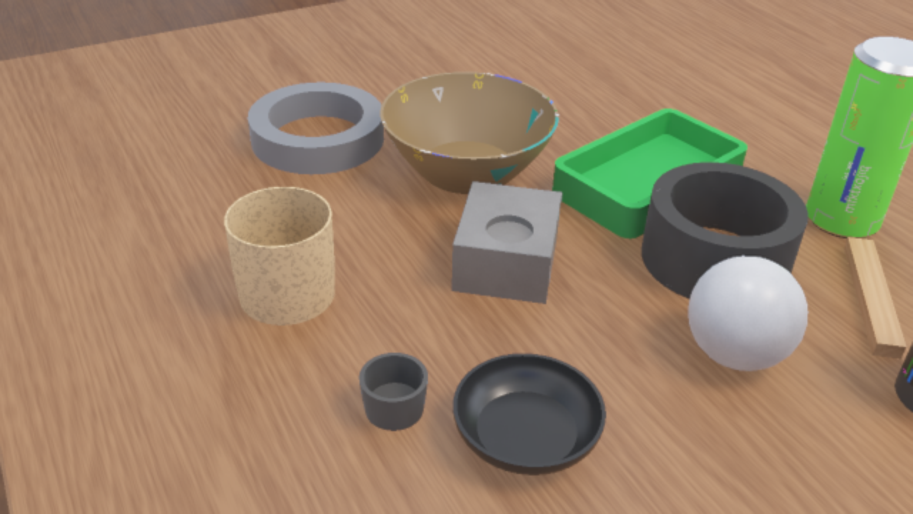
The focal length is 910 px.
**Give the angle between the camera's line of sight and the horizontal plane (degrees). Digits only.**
38

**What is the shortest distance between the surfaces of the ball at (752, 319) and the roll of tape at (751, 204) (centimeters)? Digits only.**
1.2

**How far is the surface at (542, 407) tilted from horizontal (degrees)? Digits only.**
0

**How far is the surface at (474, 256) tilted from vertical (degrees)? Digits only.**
0

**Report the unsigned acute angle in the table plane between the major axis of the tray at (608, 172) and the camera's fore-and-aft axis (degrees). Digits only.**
48

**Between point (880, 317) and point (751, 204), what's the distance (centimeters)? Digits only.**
11.6

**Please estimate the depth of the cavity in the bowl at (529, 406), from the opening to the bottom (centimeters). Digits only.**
1.7

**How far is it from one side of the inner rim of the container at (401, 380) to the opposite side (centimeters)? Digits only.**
3.3

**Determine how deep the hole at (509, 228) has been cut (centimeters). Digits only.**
0.5

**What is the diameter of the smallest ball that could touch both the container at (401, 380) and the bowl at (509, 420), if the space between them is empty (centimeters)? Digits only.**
1.6

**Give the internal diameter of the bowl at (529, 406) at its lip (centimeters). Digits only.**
7.7

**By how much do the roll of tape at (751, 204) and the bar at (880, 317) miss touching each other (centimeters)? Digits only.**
4.1

